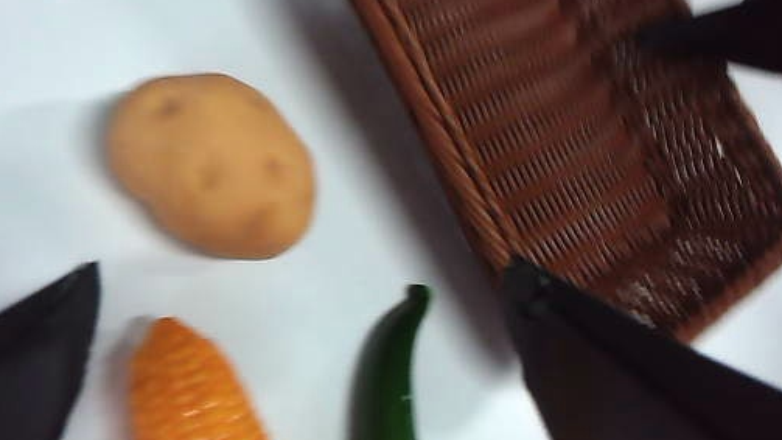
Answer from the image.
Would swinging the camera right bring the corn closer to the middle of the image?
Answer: no
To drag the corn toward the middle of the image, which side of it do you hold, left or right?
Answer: right
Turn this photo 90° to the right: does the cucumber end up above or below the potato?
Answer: below
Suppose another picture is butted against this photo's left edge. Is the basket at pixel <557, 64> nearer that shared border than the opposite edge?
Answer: no
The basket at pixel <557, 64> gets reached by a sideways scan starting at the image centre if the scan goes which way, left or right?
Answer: right
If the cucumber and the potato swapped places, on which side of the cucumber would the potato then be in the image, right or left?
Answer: right
